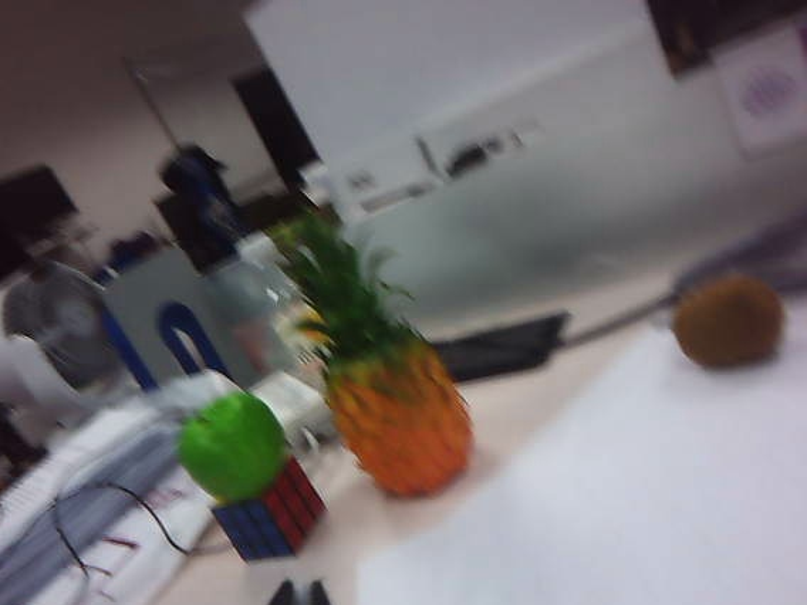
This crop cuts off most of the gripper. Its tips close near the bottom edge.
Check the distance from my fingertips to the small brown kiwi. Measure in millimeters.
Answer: About 425 mm
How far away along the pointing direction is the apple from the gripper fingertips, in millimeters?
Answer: About 304 mm
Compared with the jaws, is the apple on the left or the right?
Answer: Left
